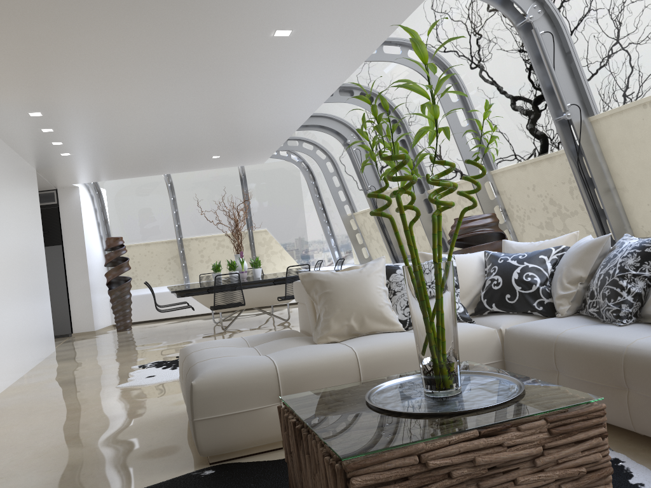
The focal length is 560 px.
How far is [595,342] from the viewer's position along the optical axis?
2.71 m

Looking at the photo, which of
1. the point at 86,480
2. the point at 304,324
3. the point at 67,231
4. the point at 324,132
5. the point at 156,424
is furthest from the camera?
the point at 67,231

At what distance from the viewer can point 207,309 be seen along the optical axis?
1211cm

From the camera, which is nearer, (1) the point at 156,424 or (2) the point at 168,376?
(1) the point at 156,424

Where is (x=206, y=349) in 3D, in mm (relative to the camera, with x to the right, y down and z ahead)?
(-797, 703, 3769)

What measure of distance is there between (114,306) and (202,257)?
2328 millimetres

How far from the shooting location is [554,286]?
3.49m

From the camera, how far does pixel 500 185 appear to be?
6319 mm

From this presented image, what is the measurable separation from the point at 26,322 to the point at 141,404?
141 inches

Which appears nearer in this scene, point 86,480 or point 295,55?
point 86,480

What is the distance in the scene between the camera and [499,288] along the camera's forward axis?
146 inches

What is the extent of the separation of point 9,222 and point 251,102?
10.9 feet

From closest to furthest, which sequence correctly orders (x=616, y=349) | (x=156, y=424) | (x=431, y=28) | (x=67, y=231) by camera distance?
(x=431, y=28), (x=616, y=349), (x=156, y=424), (x=67, y=231)

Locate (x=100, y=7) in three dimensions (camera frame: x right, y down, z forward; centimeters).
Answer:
(-156, -164, 390)

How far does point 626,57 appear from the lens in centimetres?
436

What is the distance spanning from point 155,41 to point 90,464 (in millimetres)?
3216

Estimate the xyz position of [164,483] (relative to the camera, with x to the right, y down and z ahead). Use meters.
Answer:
(-0.78, 1.16, 2.74)

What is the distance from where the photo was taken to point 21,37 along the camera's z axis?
4.22 m

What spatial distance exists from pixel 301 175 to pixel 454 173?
5.52 metres

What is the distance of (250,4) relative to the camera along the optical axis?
412 centimetres

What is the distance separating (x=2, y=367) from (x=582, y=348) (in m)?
5.68

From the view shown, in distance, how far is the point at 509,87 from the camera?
5662 mm

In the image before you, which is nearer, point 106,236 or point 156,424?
point 156,424
